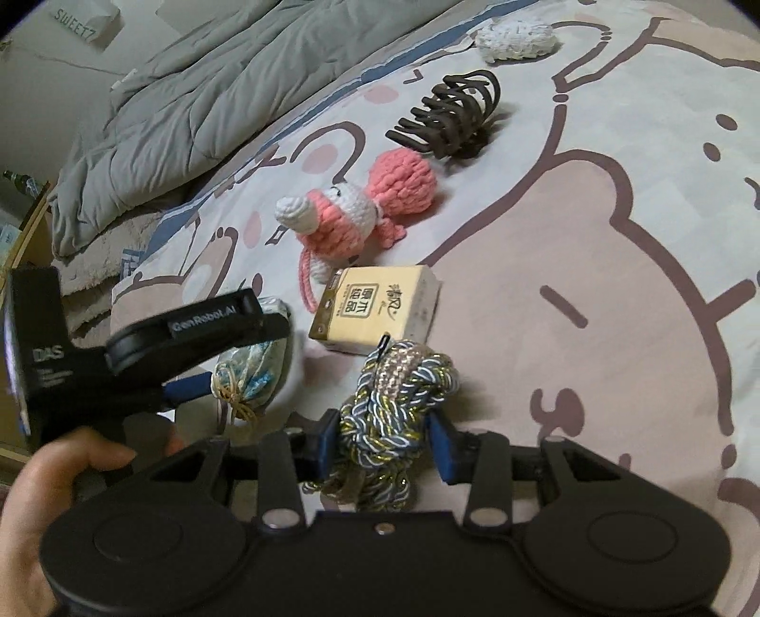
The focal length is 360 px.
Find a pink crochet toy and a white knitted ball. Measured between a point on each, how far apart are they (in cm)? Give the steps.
Pink crochet toy: pixel (333, 221), depth ≈ 21.3 cm
White knitted ball: pixel (508, 39), depth ≈ 24.0 cm
Offset across the image ≈ 26.0 cm
Depth offset = 24.0 - 21.3 = 2.7 cm
Straight-line distance = sqrt(offset across the image^2 + depth offset^2) = sqrt(26.0^2 + 2.7^2) = 26.1 cm
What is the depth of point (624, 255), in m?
0.16
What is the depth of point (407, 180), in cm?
22.4
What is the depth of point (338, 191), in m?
0.22
